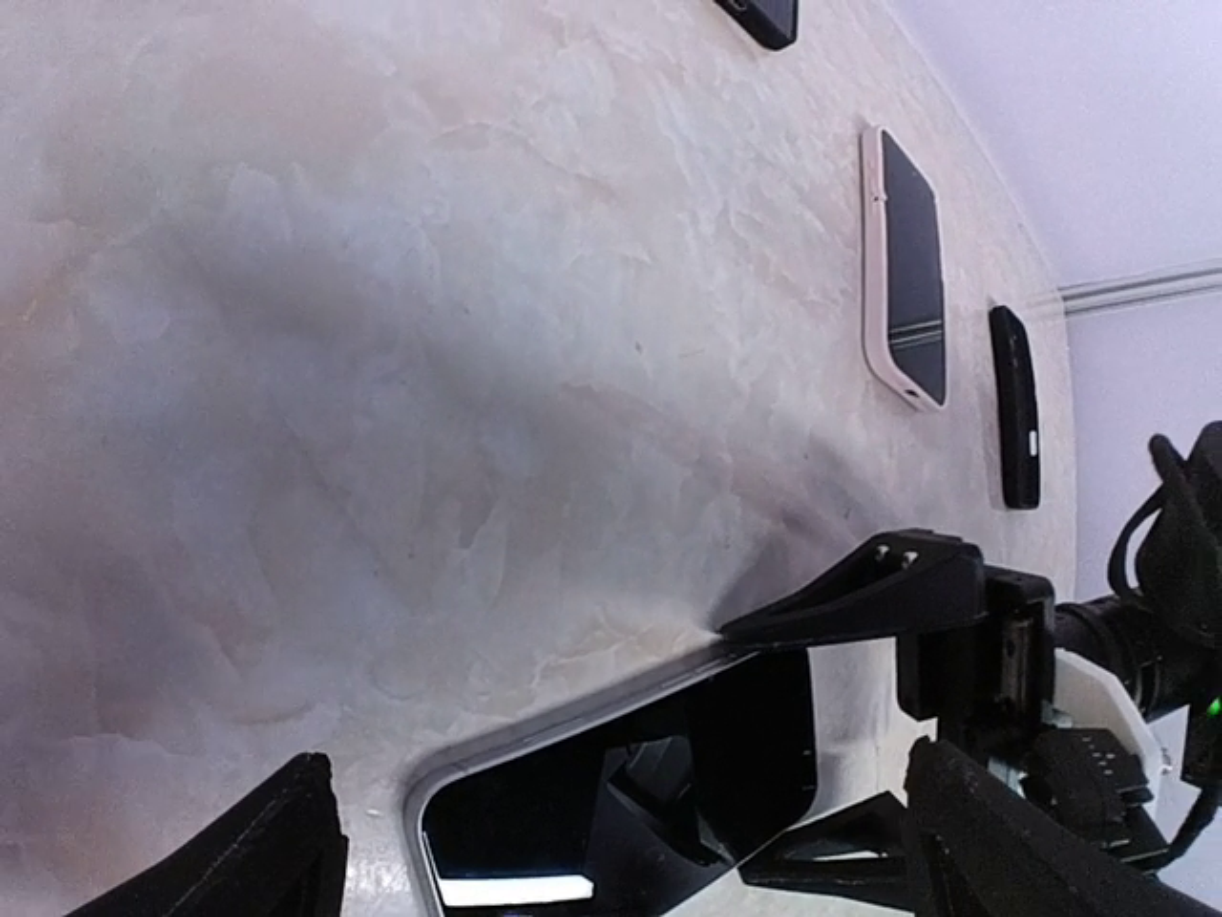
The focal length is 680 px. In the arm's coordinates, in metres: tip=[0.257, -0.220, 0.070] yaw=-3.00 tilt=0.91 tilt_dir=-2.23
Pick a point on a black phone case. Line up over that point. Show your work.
Black phone case: pixel (774, 37)
Going straight down, the gripper lands at: (429, 715)
Gap right in the image ≈ 0.145 m
Gap up in the image ≈ 0.260 m
Image right, in the arm's axes = (cos(yaw), sin(yaw)) = (cos(-3.00), sin(-3.00)) = (-0.990, -0.141)
Image up, in the arm's axes = (-sin(yaw), cos(yaw)) = (0.141, -0.990)
Move = gap right × image right + gap up × image up = 0.145 × (-0.990, -0.141) + 0.260 × (0.141, -0.990) = (-0.107, -0.278) m
Target = tip + move = (0.257, -0.220) + (-0.107, -0.278) = (0.150, -0.498) m
Length of the move = √((-0.107)² + (-0.278)²) = 0.298 m
Lined up already (within 0.02 m)? 0.298 ≥ 0.02, so no
